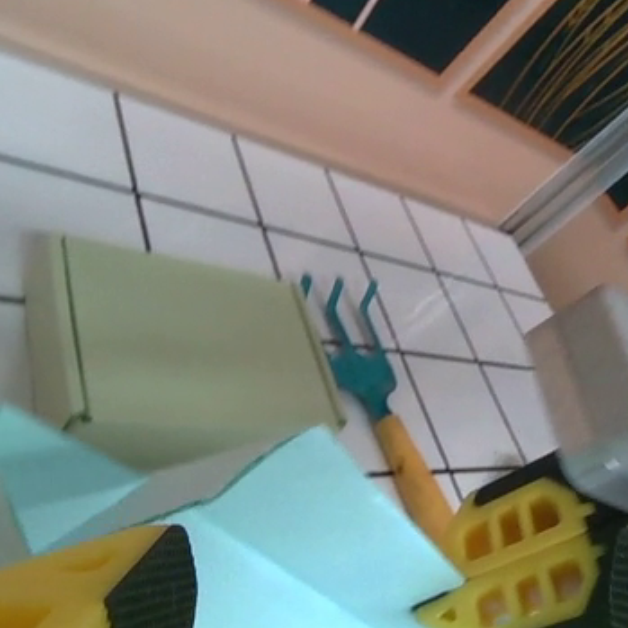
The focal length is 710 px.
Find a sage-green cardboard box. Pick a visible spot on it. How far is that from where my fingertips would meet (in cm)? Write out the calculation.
Where the fingertips would meet: at (403, 560), depth ≈ 9.4 cm
Sage-green cardboard box: at (170, 360), depth ≈ 33.9 cm
Ahead = object depth - fingertip depth = 33.9 - 9.4 = 24.5 cm
Right of the fingertips ≈ -10.8 cm
Down from the fingertips ≈ -0.6 cm
Distance = √(ahead² + right² + down²) = √(24.5² + (-10.8)² + (-0.6)²) = 26.8 cm
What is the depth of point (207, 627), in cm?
18.8
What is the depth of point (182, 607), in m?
0.091
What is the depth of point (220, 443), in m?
0.348
